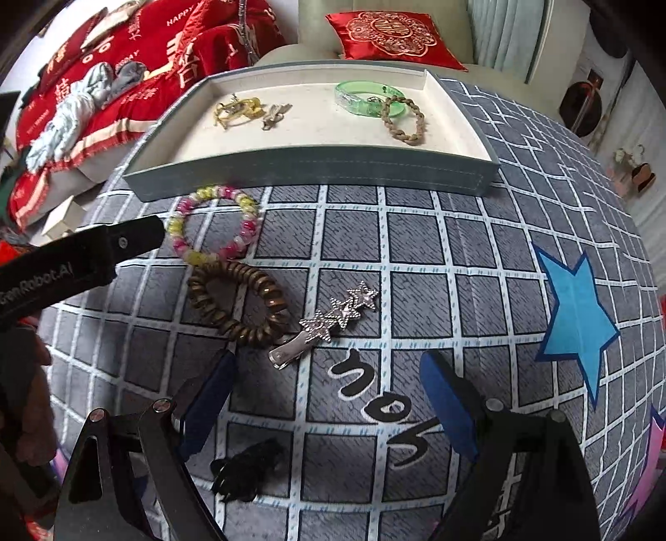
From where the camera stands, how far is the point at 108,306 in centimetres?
13.8

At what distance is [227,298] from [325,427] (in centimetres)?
8.5

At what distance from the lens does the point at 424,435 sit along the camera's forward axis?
0.335ft

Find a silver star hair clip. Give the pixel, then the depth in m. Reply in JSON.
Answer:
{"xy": [329, 327], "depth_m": 0.125}

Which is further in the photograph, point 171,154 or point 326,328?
point 171,154

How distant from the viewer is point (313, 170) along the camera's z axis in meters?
0.157

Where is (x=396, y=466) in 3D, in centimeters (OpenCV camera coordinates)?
(3.4, 8.7, 9.7)

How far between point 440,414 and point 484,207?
15.2cm

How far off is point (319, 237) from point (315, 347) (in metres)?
0.065

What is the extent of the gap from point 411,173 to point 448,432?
0.150m

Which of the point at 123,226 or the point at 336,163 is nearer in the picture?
the point at 123,226

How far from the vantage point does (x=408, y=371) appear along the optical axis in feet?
0.383

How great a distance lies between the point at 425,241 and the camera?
0.484ft

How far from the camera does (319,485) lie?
94 mm

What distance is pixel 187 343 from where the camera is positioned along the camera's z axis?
0.412 ft

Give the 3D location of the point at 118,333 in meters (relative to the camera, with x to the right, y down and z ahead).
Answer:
(-0.140, 0.033, 0.129)

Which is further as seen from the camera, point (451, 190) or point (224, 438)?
point (451, 190)

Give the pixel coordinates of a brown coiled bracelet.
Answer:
[239,304]

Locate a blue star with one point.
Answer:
(577,316)

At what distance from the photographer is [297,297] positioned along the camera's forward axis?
0.135 metres
